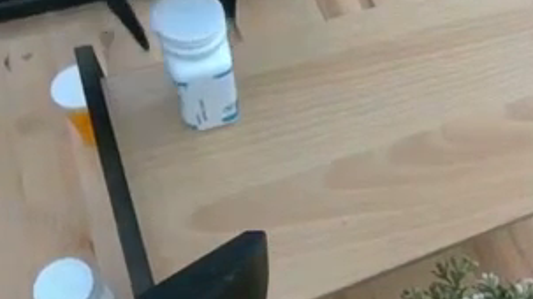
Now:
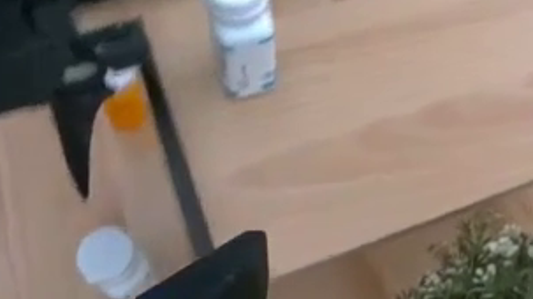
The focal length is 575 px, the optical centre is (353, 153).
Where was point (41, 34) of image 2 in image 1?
moved
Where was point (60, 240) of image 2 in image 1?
[23, 263]
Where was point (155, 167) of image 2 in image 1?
hidden
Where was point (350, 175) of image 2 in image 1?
[319, 213]
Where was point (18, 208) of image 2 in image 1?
out of view
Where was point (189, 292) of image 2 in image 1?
on the gripper
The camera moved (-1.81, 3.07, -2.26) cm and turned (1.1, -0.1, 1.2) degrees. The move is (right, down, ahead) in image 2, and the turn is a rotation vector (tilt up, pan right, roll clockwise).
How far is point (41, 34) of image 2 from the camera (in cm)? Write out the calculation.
Same point in image 1: it moved, so can't triangulate
Depth by eye ≈ 26.6 cm
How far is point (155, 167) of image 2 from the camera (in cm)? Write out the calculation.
Same point in image 1: hidden, so can't triangulate
Depth by eye ≈ 53.3 cm
